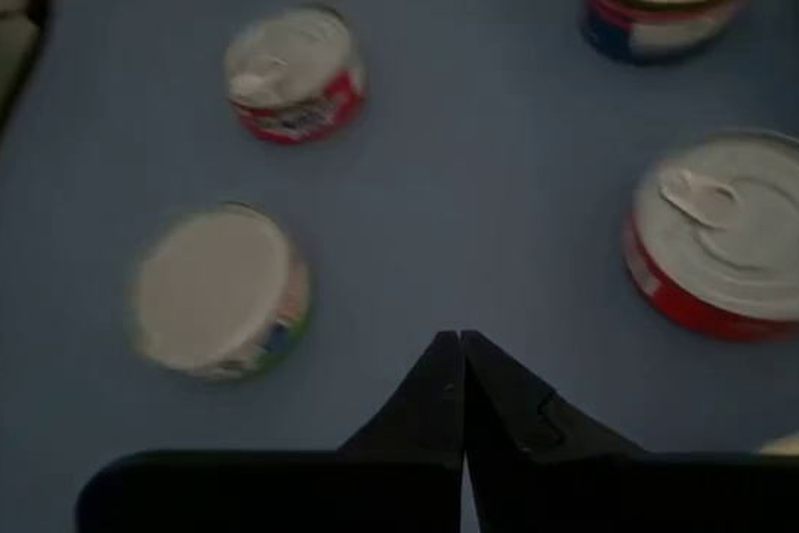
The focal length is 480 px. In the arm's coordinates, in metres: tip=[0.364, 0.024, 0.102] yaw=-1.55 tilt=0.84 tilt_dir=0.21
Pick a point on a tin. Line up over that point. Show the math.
Tin: at (750, 234)
Where the gripper would land: (485, 424)
Error right in the image ~ 0.112 m
Error up in the image ~ 0.067 m
Image right, in the arm's axes = (cos(yaw), sin(yaw)) = (cos(-1.55), sin(-1.55)) = (0.021, -1.000)
Image up, in the arm's axes = (-sin(yaw), cos(yaw)) = (1.000, 0.021)
Move = error right * image right + error up * image up = 0.112 * (0.021, -1.000) + 0.067 * (1.000, 0.021) = (0.069, -0.111) m
New position = tip + move = (0.364, 0.024) + (0.069, -0.111) = (0.433, -0.087) m
Distance to move = sqrt(0.069**2 + (-0.111)**2) = 0.131 m
Lined up before the move (within 0.02 m)? 0.131 >= 0.02, so no
